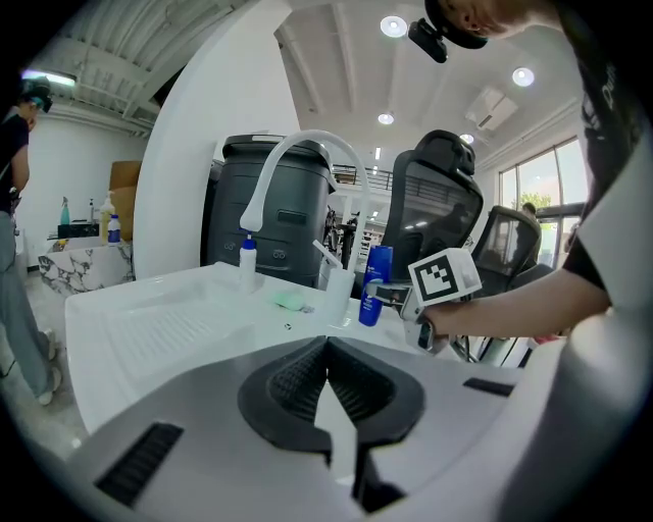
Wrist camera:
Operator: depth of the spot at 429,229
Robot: The camera is 555 mm from the spot at 429,229.
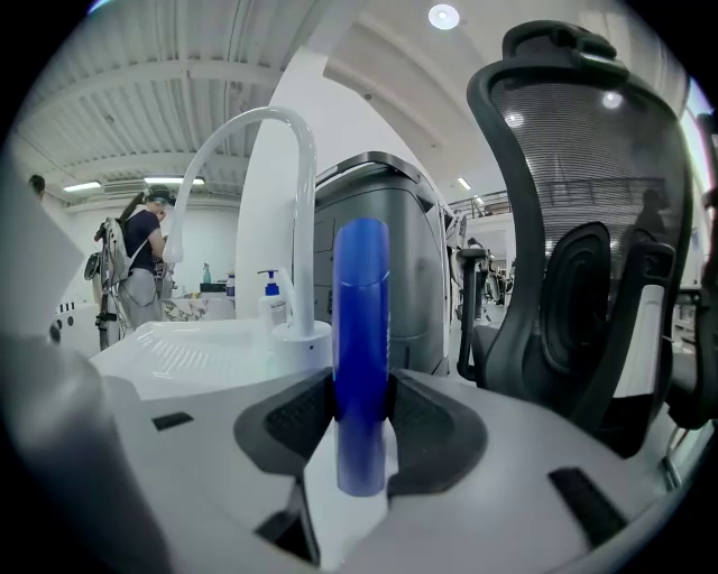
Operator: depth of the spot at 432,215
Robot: The camera is 558 mm from the spot at 432,215.
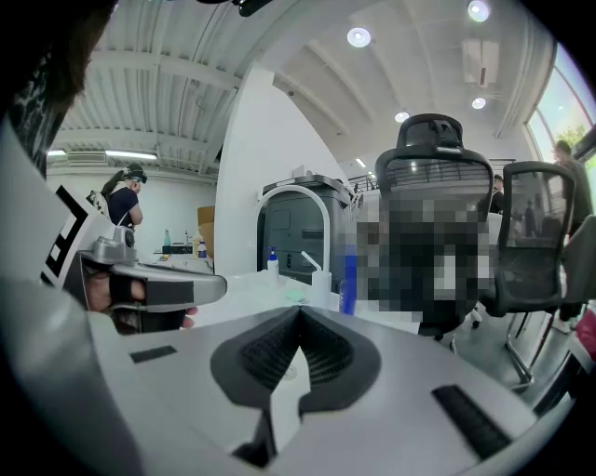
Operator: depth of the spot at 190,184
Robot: The camera is 3378 mm from the spot at 190,184.
